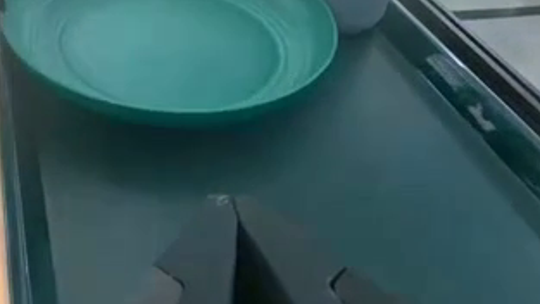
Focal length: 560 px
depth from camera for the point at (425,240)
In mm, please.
Maybe 350mm.
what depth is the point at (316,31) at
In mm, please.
It's roughly 447mm from the lens.
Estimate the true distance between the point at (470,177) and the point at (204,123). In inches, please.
Around 7.3in, point to point.
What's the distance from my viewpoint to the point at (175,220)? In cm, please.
Approximately 31.9cm.
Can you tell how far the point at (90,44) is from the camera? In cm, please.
41.9cm, roughly.
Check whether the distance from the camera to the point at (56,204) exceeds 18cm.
yes
